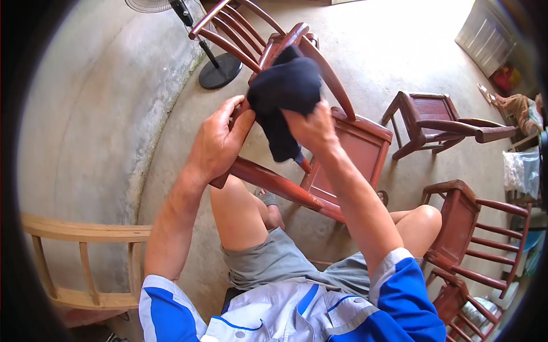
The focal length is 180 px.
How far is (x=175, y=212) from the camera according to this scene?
21.1cm

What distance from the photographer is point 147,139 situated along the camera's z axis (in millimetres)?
932

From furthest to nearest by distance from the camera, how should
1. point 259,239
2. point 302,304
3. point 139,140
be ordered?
point 139,140
point 259,239
point 302,304

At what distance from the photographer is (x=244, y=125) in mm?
237

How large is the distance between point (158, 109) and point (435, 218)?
1.523 m

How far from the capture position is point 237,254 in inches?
15.94

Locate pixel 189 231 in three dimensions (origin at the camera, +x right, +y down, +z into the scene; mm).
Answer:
(-160, 95, 246)

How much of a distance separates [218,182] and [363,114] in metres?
0.922

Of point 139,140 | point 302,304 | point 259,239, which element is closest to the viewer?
point 302,304

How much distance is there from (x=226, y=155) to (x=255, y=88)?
9.9 cm

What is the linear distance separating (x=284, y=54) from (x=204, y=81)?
112.7 centimetres

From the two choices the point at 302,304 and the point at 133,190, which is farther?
the point at 133,190

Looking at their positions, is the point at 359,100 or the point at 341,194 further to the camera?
the point at 359,100

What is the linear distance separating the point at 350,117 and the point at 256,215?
436 millimetres

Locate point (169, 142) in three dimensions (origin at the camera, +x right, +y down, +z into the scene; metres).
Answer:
(-0.824, -0.220, 1.023)

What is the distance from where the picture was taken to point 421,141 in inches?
22.18

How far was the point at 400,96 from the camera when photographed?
61.8 centimetres

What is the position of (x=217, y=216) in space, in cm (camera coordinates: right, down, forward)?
(-17.8, 11.0, 41.8)

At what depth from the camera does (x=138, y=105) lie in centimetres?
74.6

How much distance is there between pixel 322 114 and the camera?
0.800ft

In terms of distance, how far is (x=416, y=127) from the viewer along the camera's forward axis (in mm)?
569

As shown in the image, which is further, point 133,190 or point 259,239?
point 133,190

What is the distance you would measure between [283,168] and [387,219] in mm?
693
